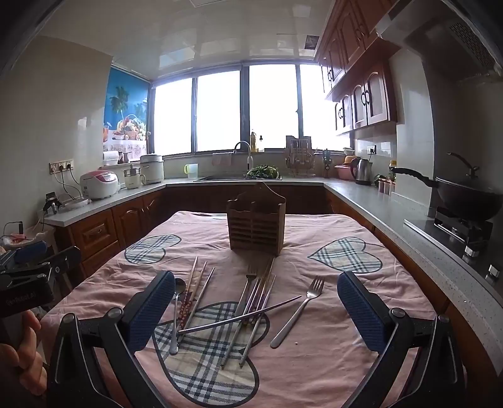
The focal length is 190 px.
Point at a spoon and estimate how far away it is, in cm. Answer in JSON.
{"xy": [180, 285], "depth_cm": 36.6}
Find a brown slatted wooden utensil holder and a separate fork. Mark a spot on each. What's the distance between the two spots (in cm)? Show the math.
Brown slatted wooden utensil holder: pixel (255, 216), depth ≈ 49.3 cm
Separate fork: pixel (315, 289), depth ≈ 35.7 cm
Difference in the image plane ≈ 19.0 cm
Depth difference = 49.3 - 35.7 = 13.6 cm
Distance = sqrt(difference in the image plane^2 + depth difference^2) = sqrt(19.0^2 + 13.6^2) = 23.4 cm
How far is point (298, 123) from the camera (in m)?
2.076
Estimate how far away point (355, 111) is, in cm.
126.6
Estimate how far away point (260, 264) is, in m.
0.461
